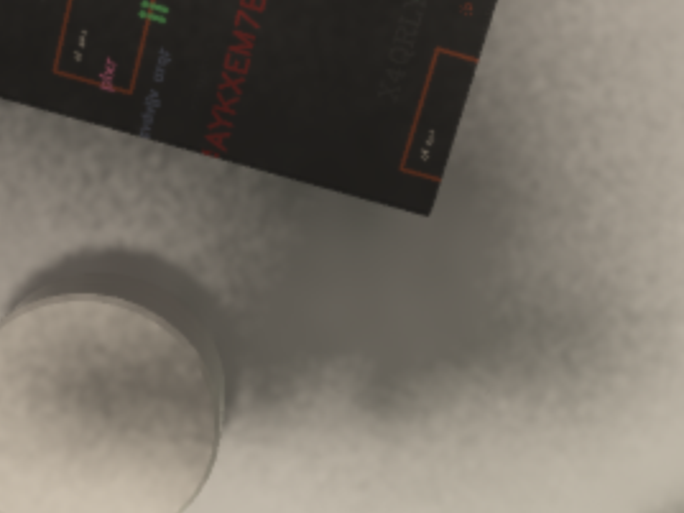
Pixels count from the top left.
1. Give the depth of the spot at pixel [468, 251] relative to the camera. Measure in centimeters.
The spot at pixel [468, 251] sits 21.1 cm from the camera.
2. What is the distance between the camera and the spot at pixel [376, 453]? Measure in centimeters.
In this image, the depth of the spot at pixel [376, 453] is roughly 21.8 cm.
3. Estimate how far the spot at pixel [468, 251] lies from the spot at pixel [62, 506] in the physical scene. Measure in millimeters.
Measured point to point, the spot at pixel [62, 506] and the spot at pixel [468, 251] are 99 mm apart.
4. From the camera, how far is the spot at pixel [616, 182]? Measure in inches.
Seen from the camera, the spot at pixel [616, 182] lies at a depth of 8.3 in.
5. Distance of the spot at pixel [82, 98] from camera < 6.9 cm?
No.
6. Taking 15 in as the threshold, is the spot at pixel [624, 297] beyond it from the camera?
No.
